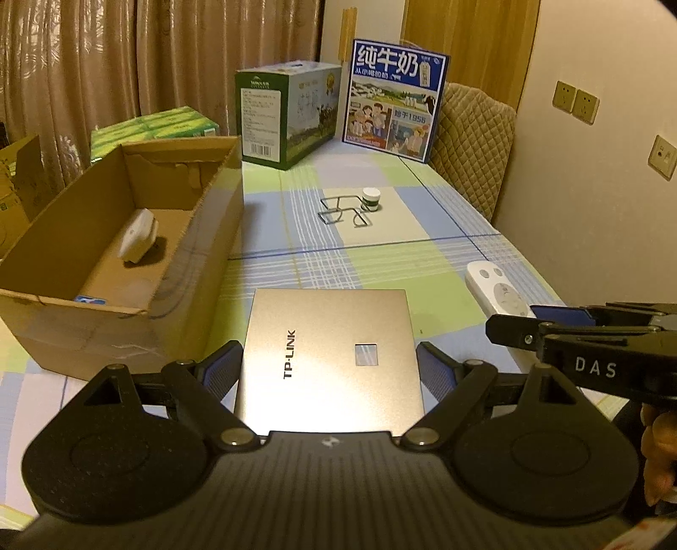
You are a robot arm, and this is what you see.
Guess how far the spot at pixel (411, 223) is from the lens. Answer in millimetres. I'd say 523 mm.
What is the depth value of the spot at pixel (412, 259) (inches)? Somewhere near 17.7 in.
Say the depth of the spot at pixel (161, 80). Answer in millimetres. It's 1133 mm away.
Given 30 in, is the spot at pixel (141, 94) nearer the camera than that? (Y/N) N
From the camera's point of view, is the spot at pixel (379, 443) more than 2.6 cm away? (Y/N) Y
